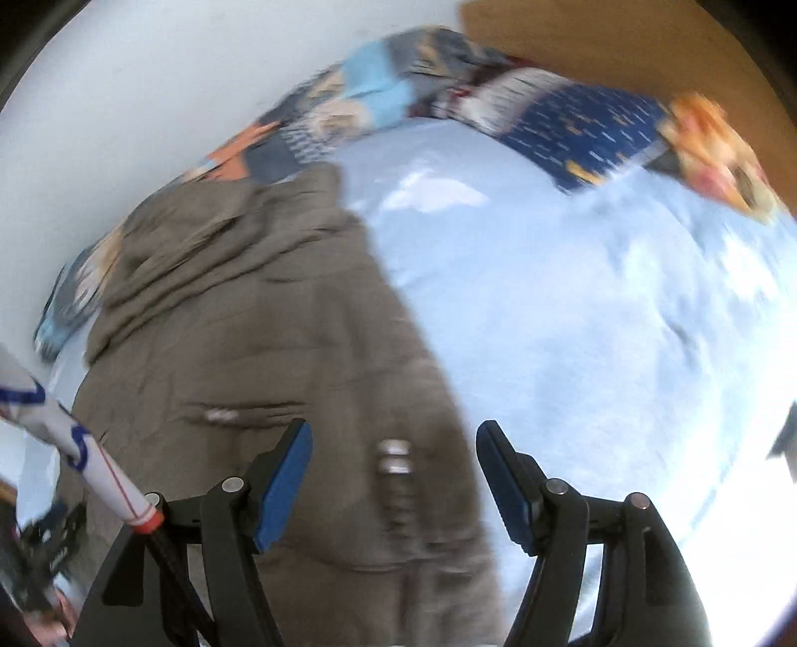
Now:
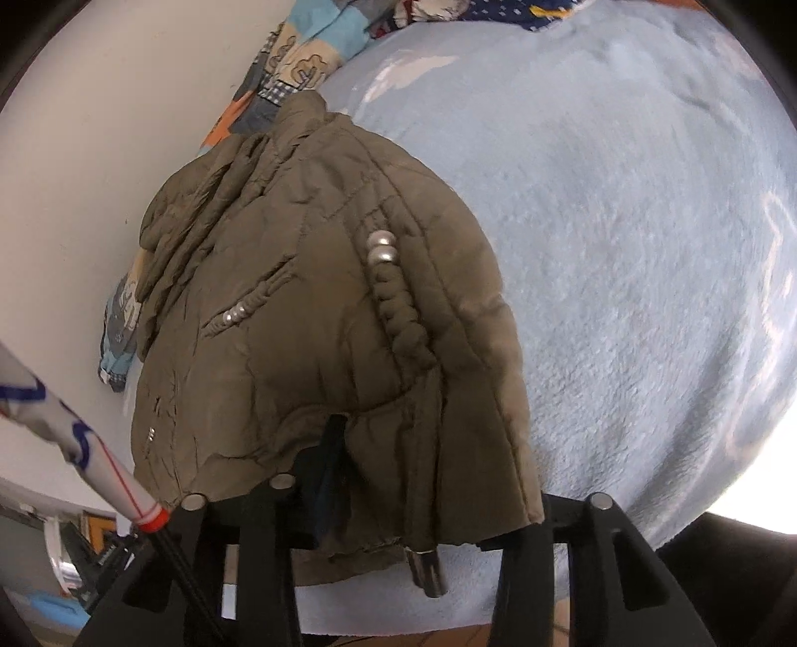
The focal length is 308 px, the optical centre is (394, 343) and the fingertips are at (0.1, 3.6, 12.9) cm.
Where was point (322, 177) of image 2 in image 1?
[338, 329]
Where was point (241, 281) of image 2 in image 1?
[232, 386]
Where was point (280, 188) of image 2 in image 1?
[288, 302]
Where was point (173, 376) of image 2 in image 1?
[129, 422]
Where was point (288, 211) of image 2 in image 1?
[296, 343]
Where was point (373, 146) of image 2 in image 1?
[395, 324]
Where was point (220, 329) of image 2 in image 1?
[199, 421]
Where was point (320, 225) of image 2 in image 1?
[331, 387]
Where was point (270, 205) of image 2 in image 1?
[275, 315]
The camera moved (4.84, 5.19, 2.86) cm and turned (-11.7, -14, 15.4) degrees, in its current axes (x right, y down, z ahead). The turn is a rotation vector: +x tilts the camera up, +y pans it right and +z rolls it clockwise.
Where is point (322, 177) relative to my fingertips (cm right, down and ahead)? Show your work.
Same point in image 1: (338, 329)
Lens distortion: too large to triangulate
Estimated depth ≈ 15.7 cm
Right of the camera ≈ -4.2 cm
Down from the camera ≈ -9.7 cm
From the fingertips = (right, down, depth) − fingertips = (-4.2, -9.7, 15.7) − (0.1, 3.6, 12.9) = (-4.3, -13.3, 2.8) cm
Between the fingers? no
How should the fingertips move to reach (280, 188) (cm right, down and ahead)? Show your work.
Same point in image 1: (288, 302)
Lens distortion: too large to triangulate
Estimated depth ≈ 19.8 cm
Right of the camera ≈ -8.6 cm
Down from the camera ≈ -11.7 cm
From the fingertips = (right, down, depth) − fingertips = (-8.6, -11.7, 19.8) − (0.1, 3.6, 12.9) = (-8.7, -15.3, 6.9) cm
Between the fingers? no
